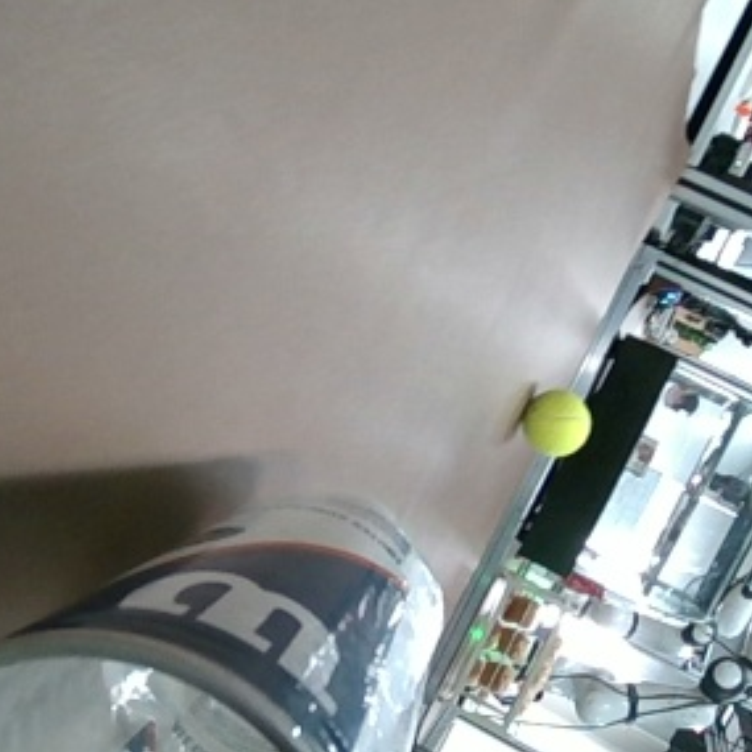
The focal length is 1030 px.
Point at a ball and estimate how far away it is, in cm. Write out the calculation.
Location: (560, 420)
Edges: (532, 445), (579, 399)
Size in the image = sqrt((579 - 532)^2 + (445 - 399)^2) = 66 px
Actual size ≈ 6.3 cm
Depth = focal length * actual size / size in the image = 1030 * 6.3 / 66 = 98.3 cm
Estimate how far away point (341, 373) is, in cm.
35.3
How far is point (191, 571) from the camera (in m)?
0.173
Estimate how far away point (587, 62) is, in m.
0.491
